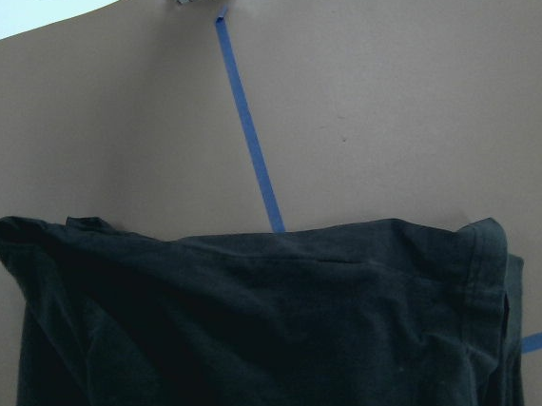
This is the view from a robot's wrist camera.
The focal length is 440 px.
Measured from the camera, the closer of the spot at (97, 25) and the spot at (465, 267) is the spot at (465, 267).
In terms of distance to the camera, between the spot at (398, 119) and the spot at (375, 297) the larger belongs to the spot at (398, 119).
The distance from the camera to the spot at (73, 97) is 41.0 centimeters.
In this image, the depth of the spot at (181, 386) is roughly 28.2 centimeters.
